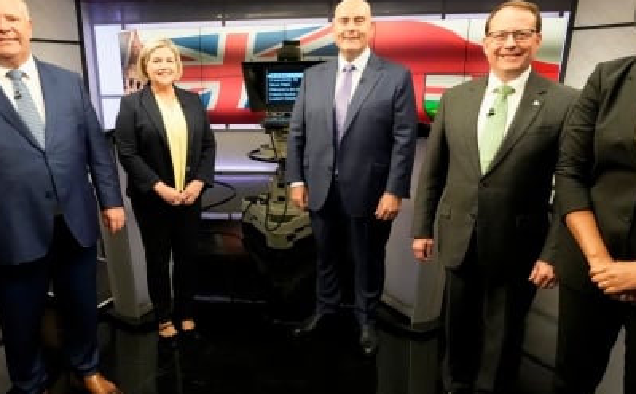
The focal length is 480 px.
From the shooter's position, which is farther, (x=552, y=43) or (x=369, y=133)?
(x=552, y=43)

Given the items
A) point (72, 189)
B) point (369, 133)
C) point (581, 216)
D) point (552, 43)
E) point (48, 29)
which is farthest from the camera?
point (552, 43)

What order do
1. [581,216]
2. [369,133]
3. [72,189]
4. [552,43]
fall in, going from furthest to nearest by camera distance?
[552,43]
[369,133]
[72,189]
[581,216]

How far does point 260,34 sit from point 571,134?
20.0ft

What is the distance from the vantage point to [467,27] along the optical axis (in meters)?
6.96

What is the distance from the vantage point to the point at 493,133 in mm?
1912

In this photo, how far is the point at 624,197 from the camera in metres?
1.37

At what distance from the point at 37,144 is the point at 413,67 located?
6.15 m

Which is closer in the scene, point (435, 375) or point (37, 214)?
point (37, 214)

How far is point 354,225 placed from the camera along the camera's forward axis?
257 cm

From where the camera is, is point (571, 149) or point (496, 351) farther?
point (496, 351)

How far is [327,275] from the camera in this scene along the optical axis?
2741mm

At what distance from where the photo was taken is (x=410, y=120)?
95.8 inches

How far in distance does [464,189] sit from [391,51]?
18.1 feet

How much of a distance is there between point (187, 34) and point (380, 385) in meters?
6.19

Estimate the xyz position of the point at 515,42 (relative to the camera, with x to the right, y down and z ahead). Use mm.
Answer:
(668, -528, 1819)

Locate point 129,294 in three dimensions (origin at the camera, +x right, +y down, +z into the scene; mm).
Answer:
(-1130, 584, 2703)

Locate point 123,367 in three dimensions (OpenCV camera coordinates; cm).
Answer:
(-103, 90, 235)

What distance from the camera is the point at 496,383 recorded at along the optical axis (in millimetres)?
2029

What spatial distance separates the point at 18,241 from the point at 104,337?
3.74ft

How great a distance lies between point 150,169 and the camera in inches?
92.5

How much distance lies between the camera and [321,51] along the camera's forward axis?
23.2ft

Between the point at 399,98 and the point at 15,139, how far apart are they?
5.51 ft
